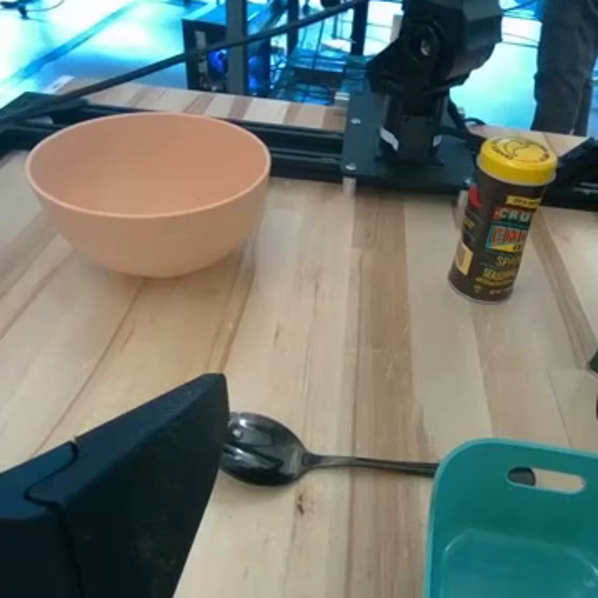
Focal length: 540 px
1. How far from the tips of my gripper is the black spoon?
17.1 cm.
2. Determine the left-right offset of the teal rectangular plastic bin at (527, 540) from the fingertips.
Right 6.1 cm.
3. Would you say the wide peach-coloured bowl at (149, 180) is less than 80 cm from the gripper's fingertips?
Yes.
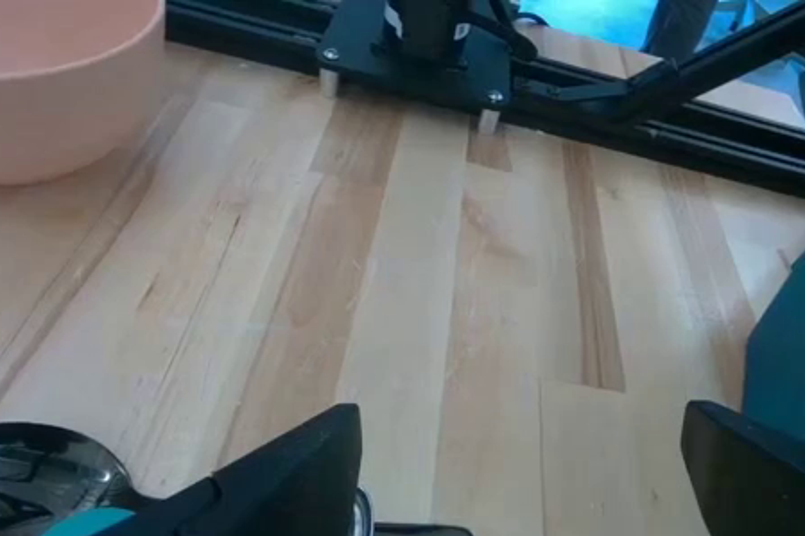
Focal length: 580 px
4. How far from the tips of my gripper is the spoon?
16.3 cm.
